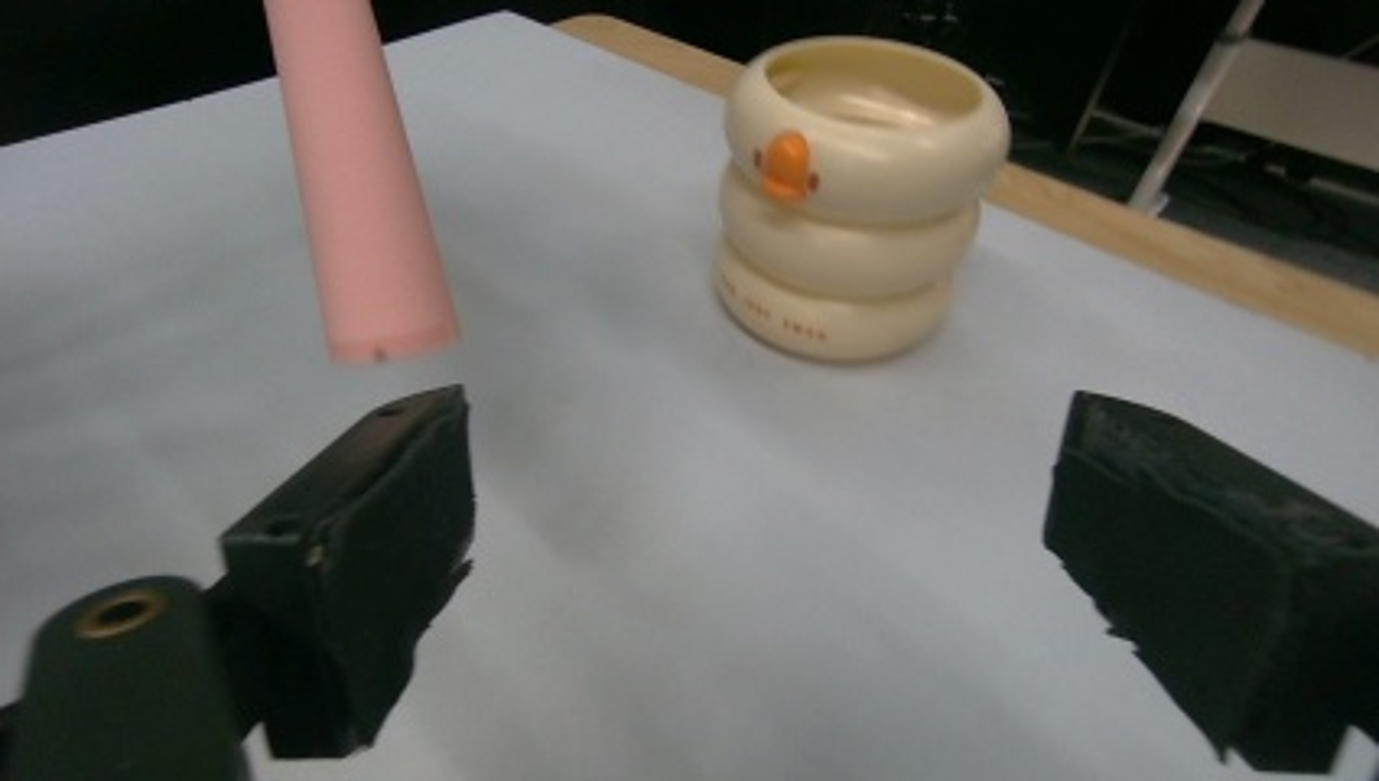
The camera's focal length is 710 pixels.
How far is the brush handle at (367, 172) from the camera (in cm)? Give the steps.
Actual size ≈ 2.6 cm
Edges: (299, 186), (414, 163)
Size in the image = √((414 − 299)² + (186 − 163)²) = 117 px
Distance from the camera = focal length × actual size ÷ size in the image = 710 × 2.6 ÷ 117 = 15.8 cm
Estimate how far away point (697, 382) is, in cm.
28.2
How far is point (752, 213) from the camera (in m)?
0.260
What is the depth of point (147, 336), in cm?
29.1
